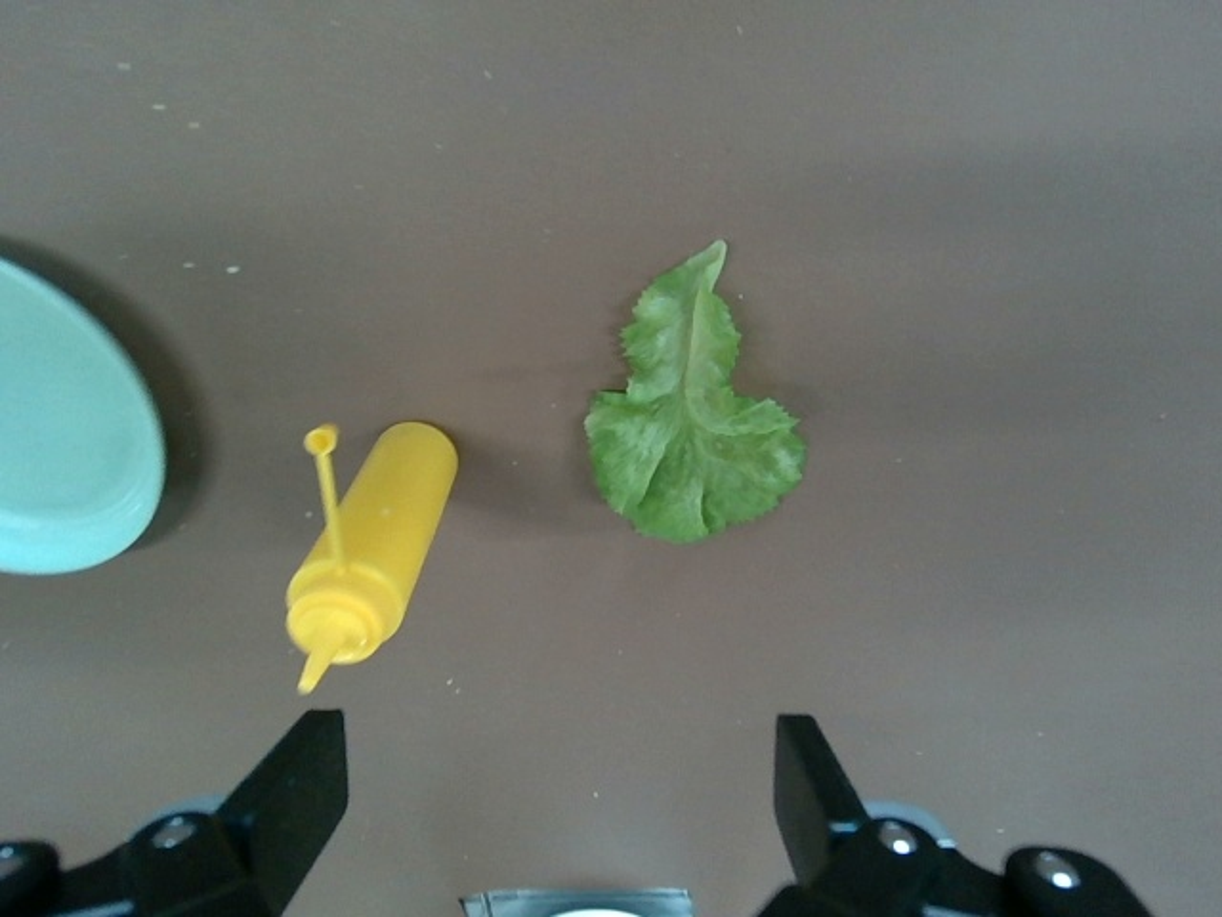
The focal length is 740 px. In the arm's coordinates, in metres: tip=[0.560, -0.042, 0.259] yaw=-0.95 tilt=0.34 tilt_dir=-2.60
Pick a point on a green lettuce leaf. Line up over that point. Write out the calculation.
Green lettuce leaf: pixel (688, 426)
Where the gripper would land: (602, 358)
Gap right in the picture ≈ 0.047 m
Gap up in the picture ≈ -0.035 m
Picture right, in the arm's axes = (cos(yaw), sin(yaw)) = (cos(-0.95), sin(-0.95)) = (0.582, -0.813)
Picture up, in the arm's axes = (-sin(yaw), cos(yaw)) = (0.813, 0.582)
Move = gap right × picture right + gap up × picture up = 0.047 × (0.582, -0.813) + (-0.035) × (0.813, 0.582) = (-0.001, -0.059) m
New position = tip + move = (0.560, -0.042) + (-0.001, -0.059) = (0.559, -0.101) m
Length of the move = √((-0.001)² + (-0.059)²) = 0.059 m
Lined up before moving (within 0.02 m)? 0.059 ≥ 0.02, so no
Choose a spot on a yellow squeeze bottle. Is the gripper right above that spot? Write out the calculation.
Yellow squeeze bottle: pixel (373, 554)
Where the gripper would land: (602, 358)
Gap right in the picture ≈ -0.094 m
Gap up in the picture ≈ -0.045 m
Picture right, in the arm's axes = (cos(yaw), sin(yaw)) = (cos(-0.95), sin(-0.95)) = (0.582, -0.813)
Picture up, in the arm's axes = (-sin(yaw), cos(yaw)) = (0.813, 0.582)
Move = gap right × picture right + gap up × picture up = -0.094 × (0.582, -0.813) + (-0.045) × (0.813, 0.582) = (-0.091, 0.050) m
New position = tip + move = (0.560, -0.042) + (-0.091, 0.050) = (0.469, 0.008) m
Length of the move = √((-0.091)² + 0.050²) = 0.104 m
Lined up (within 0.02 m)? 0.104 ≥ 0.02, so no
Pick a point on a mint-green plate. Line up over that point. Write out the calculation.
Mint-green plate: pixel (67, 440)
Where the gripper would land: (602, 358)
Gap right in the picture ≈ -0.305 m
Gap up in the picture ≈ -0.044 m
Picture right, in the arm's axes = (cos(yaw), sin(yaw)) = (cos(-0.95), sin(-0.95)) = (0.582, -0.813)
Picture up, in the arm's axes = (-sin(yaw), cos(yaw)) = (0.813, 0.582)
Move = gap right × picture right + gap up × picture up = -0.305 × (0.582, -0.813) + (-0.044) × (0.813, 0.582) = (-0.213, 0.222) m
New position = tip + move = (0.560, -0.042) + (-0.213, 0.222) = (0.347, 0.180) m
Length of the move = √((-0.213)² + 0.222²) = 0.308 m
Lined up before moving (within 0.02 m)? 0.308 ≥ 0.02, so no
